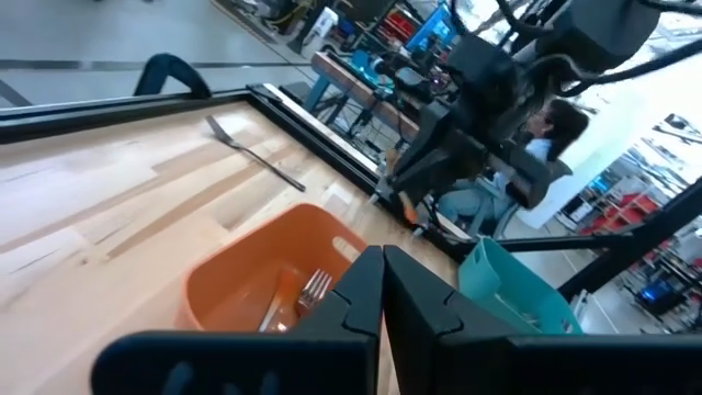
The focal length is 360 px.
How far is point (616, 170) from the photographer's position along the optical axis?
4643 mm

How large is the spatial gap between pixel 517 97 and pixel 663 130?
5479 mm

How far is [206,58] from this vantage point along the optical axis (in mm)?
3148

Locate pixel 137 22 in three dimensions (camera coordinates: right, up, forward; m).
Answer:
(-1.768, 1.459, 2.883)

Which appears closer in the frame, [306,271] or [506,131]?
[506,131]

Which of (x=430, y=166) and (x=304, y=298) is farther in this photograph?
(x=304, y=298)

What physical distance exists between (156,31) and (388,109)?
2453mm

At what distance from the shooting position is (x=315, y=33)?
16.626ft

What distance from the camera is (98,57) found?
215.2 cm

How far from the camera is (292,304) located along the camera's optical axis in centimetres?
35.2

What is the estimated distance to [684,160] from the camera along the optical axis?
4.269m

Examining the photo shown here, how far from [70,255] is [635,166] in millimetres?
5772

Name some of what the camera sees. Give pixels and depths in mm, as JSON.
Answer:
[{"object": "dark fork", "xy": [258, 156], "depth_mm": 534}]

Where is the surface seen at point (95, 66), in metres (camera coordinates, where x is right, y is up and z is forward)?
(-1.518, 0.791, 2.074)

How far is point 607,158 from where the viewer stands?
444.6 centimetres

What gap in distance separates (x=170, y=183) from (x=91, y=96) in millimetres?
1950

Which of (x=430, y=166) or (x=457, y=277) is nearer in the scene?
(x=430, y=166)

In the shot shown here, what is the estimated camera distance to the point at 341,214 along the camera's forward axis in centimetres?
56.3
